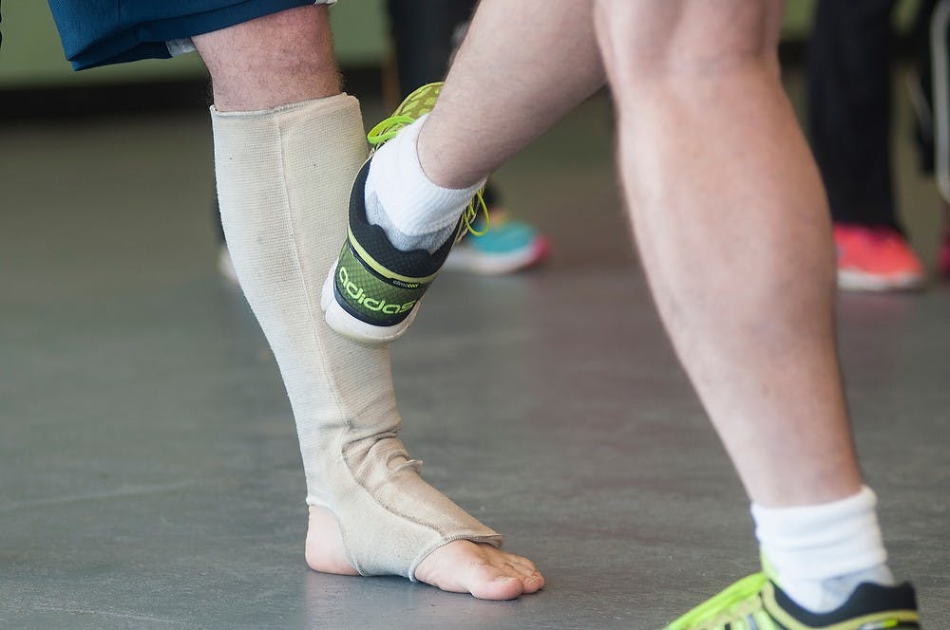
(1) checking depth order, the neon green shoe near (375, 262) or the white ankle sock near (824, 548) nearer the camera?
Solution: The white ankle sock.
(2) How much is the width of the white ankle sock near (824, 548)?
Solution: 8.6 centimeters.
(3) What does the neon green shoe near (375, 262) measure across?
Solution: 8.5 centimeters.
